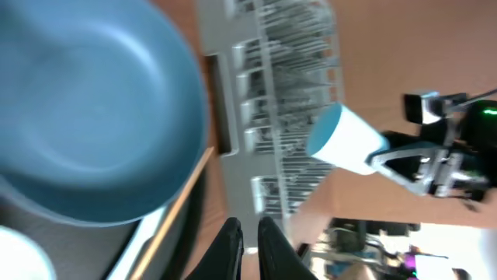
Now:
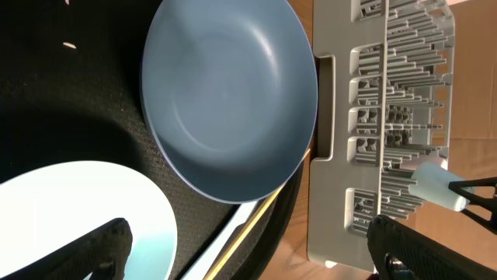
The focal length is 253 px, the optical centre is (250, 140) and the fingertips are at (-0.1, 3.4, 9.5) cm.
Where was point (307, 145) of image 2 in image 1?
[203, 146]
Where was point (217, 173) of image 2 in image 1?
[100, 195]
